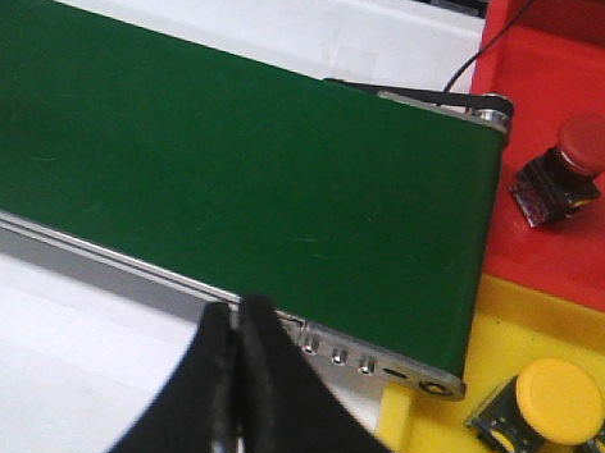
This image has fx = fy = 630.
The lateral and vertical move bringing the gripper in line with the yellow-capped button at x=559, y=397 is 14 centimeters to the right and 12 centimeters down.
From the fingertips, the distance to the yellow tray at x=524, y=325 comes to 31 centimeters.
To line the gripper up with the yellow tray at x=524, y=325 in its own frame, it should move 17 centimeters to the right and 14 centimeters down.
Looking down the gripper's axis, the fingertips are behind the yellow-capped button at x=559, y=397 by 13 centimeters.
